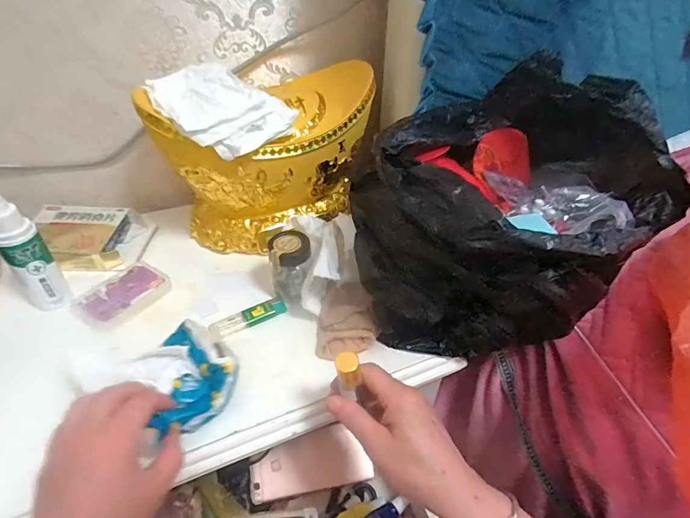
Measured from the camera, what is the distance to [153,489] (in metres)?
0.31

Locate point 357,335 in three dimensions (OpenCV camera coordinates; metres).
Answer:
(0.014, 0.078, 0.433)

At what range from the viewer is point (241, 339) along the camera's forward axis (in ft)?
1.49

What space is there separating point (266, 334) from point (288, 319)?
30mm

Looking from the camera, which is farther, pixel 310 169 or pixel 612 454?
pixel 310 169

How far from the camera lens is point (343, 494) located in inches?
19.67

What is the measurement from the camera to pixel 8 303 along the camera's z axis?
492 mm

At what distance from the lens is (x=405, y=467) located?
30.8 cm

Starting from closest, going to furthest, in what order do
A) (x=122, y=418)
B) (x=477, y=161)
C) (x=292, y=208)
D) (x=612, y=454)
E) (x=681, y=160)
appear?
1. (x=122, y=418)
2. (x=612, y=454)
3. (x=477, y=161)
4. (x=292, y=208)
5. (x=681, y=160)

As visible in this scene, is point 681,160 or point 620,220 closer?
point 620,220

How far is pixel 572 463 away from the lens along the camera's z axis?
1.374 ft

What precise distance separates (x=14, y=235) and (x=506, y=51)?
1.853 ft

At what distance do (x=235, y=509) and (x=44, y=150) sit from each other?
19.32 inches

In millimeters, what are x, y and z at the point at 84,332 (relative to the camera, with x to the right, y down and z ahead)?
(-270, 76, 447)

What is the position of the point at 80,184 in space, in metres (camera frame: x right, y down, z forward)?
(-0.360, -0.101, 0.586)

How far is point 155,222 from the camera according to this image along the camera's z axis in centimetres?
60.7

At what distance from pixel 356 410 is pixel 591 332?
11.29 inches

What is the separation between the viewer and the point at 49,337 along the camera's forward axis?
44.2 cm

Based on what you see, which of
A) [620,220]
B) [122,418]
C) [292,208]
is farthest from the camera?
[292,208]

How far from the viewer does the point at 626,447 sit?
0.39 meters

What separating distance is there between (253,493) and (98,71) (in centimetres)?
52.9

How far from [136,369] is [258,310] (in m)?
0.13

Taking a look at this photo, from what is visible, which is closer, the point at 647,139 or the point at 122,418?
the point at 122,418
